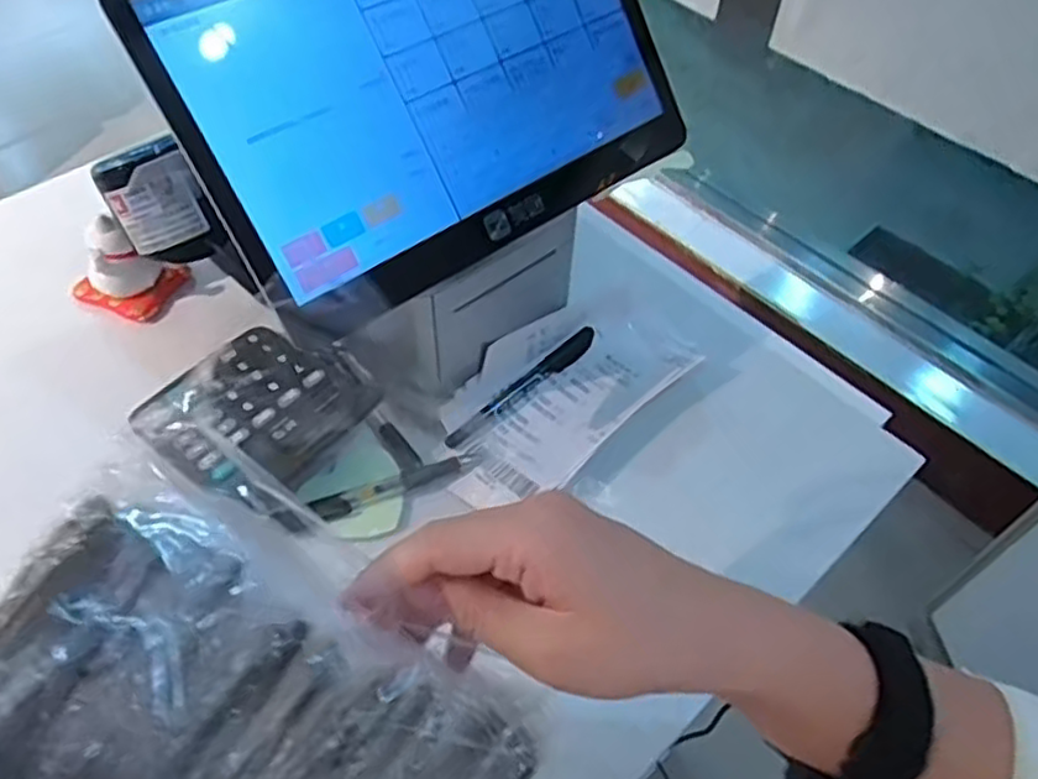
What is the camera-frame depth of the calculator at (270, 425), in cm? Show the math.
Edge pixels: (321, 350), (201, 486)
True size across the view ≈ 12.2 cm
Apparent size = sqrt((321 - 201)^2 + (486 - 350)^2) = 181 px
Focal length ≈ 790 px
Distance = focal length * true size / apparent size = 790 * 12.2 / 181 = 53.2 cm
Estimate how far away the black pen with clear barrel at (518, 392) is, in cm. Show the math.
Edge pixels: (447, 446), (595, 331)
True size across the view ≈ 13.2 cm
Apparent size = sqrt((595 - 447)^2 + (446 - 331)^2) = 187 px
Distance = focal length * true size / apparent size = 790 * 13.2 / 187 = 55.8 cm
